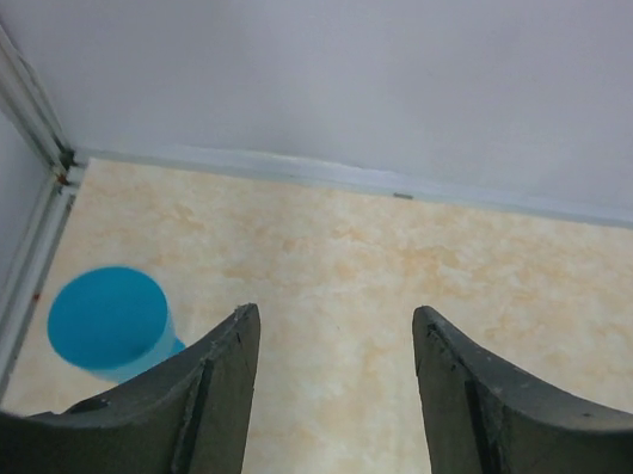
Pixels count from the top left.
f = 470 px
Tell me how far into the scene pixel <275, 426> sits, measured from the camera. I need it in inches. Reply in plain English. Measured from the camera, pixel <275, 426> is 18.5 in away.
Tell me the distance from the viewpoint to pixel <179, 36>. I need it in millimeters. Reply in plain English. Looking through the camera, pixel <179, 36> is about 461 mm away.
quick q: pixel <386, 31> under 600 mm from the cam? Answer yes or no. Yes.
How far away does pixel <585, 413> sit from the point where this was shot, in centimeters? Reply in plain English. Pixel <585, 413> lies at roughly 6.3 cm from the camera.
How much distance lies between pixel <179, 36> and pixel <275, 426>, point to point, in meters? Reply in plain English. A straight line from pixel <179, 36> to pixel <275, 426> would be 0.397 m long.
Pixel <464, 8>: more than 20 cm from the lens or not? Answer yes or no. Yes.
